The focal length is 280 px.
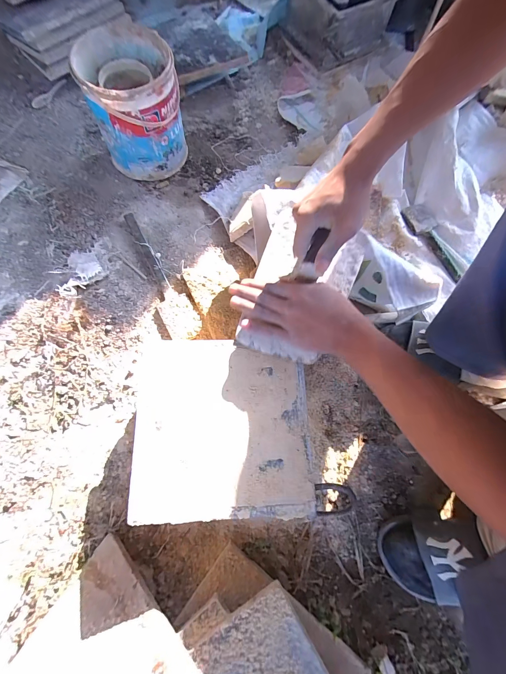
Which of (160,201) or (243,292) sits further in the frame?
(160,201)

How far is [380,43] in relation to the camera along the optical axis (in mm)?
846

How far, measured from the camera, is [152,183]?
651 mm

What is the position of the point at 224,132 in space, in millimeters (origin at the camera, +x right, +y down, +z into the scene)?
(-73, -525, 726)

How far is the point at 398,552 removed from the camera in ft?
1.43

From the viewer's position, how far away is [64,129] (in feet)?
2.25

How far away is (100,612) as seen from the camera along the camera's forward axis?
38.0cm

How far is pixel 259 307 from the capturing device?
40.9 cm

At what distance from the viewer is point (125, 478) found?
1.542 feet

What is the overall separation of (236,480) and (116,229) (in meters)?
0.56

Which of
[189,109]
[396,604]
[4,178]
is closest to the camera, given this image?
[396,604]

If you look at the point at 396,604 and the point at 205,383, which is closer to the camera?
the point at 205,383

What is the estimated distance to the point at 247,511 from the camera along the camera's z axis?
0.34 metres

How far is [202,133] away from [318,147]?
29.3 centimetres

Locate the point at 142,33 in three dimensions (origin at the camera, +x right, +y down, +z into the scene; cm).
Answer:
(-20.3, -56.1, 52.3)

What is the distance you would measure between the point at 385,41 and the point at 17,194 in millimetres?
1107

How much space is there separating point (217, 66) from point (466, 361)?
0.86 m

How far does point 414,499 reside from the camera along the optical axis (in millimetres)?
474

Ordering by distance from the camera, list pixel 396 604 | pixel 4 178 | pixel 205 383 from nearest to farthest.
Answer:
pixel 205 383
pixel 396 604
pixel 4 178

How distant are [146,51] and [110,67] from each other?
0.07 metres

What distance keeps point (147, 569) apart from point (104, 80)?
85.1 centimetres

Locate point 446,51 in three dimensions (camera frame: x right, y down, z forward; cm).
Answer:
(19.0, -28.0, 27.8)

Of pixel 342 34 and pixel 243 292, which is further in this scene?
pixel 342 34
